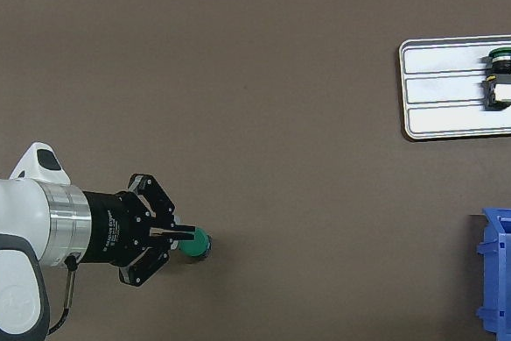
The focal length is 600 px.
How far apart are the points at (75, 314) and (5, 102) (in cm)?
32.4
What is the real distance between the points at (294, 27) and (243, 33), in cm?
7.5
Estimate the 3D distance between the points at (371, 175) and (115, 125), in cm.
37.6
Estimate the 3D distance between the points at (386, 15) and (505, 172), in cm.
28.6
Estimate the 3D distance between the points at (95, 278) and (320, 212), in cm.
33.3
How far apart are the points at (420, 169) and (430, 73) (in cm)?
14.5
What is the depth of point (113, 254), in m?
0.63
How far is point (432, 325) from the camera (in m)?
0.84
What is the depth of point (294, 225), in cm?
85.3
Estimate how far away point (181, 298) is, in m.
0.84
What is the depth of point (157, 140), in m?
0.87
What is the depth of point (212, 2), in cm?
88.6
